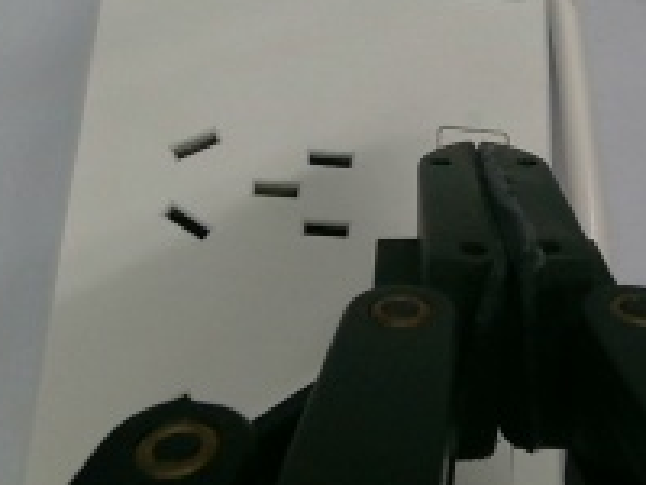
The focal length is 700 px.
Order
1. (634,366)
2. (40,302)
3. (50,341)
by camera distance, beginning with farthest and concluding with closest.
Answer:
(40,302)
(50,341)
(634,366)

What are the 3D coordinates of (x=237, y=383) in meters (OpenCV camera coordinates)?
(-0.013, 0.022, 0.117)

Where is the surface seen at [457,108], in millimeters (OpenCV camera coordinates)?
(25, -25, 127)

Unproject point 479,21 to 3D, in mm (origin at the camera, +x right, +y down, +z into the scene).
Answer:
(30, -43, 131)

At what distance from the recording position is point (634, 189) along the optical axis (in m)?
0.152

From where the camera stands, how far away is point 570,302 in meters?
0.077

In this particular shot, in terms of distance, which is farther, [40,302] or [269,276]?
[40,302]

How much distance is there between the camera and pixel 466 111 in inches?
5.01

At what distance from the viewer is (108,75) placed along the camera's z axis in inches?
4.94

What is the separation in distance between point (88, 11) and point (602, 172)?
0.384 feet

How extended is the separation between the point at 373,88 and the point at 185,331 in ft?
0.174

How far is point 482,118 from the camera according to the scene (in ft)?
0.417

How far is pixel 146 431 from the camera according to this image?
0.213 ft

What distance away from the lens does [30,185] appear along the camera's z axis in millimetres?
146

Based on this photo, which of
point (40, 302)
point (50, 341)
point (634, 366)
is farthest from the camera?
point (40, 302)

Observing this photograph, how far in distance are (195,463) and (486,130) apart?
8.6 centimetres

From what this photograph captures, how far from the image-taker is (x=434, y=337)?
0.069 m

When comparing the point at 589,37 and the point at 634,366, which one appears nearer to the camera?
the point at 634,366

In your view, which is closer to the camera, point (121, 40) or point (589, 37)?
point (121, 40)

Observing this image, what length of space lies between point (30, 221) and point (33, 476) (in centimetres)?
5.7

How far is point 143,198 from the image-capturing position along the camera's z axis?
122 millimetres
